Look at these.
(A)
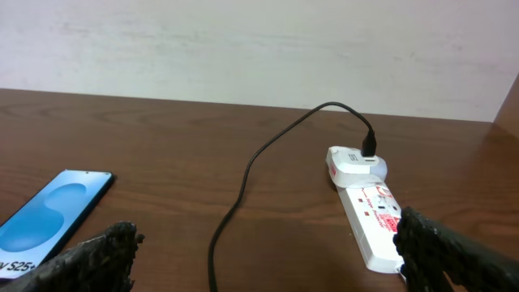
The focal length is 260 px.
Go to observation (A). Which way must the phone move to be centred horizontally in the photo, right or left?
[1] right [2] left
1
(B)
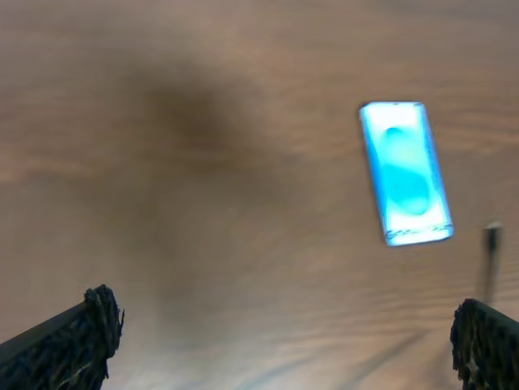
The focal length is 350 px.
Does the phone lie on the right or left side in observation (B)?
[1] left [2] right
2
